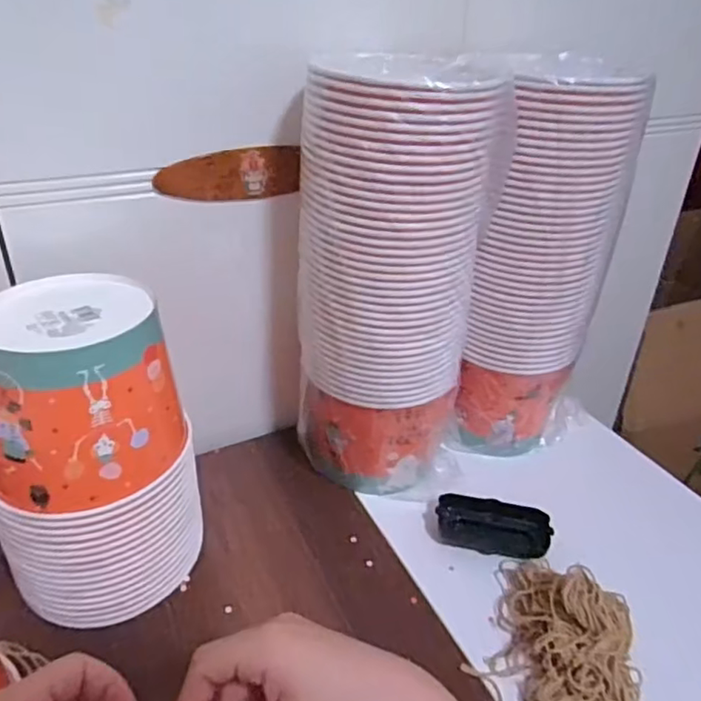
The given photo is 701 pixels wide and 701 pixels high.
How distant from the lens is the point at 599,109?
473 millimetres

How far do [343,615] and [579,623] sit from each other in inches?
7.69

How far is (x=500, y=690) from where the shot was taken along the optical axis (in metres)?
0.50

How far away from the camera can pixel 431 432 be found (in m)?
0.62

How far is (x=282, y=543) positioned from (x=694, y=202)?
152.7cm

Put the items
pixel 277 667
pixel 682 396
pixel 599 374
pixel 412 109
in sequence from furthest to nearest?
1. pixel 682 396
2. pixel 599 374
3. pixel 412 109
4. pixel 277 667

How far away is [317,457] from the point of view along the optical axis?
2.197 ft

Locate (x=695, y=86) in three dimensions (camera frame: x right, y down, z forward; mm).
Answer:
(488, -375, 801)

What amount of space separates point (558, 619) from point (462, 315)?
0.858 feet

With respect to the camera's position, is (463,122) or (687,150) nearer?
(463,122)

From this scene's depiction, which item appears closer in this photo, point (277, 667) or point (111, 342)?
point (277, 667)

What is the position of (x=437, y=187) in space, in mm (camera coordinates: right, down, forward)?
(69, -128, 454)

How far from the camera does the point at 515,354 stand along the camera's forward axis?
0.62 m

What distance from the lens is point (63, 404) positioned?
0.42m

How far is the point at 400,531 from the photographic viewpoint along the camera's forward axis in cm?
62.2

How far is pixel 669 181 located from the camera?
886 millimetres

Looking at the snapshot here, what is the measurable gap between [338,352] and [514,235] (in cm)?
19.8

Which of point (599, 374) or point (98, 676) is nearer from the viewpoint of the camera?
point (98, 676)

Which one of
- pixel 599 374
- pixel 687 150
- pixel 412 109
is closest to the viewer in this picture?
pixel 412 109

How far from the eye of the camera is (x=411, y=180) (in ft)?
1.48

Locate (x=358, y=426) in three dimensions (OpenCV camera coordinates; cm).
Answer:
(0.8, 7.4, 60.5)

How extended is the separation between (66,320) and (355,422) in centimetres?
28.1

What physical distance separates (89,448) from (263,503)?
24.5 cm
